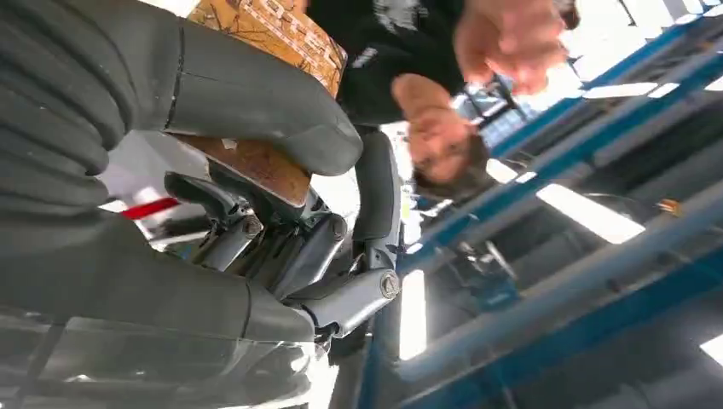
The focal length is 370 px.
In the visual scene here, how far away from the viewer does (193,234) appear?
124.6 centimetres

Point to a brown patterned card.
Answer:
[265,38]

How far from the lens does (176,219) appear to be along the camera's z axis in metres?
1.268

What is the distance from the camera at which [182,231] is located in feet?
4.096
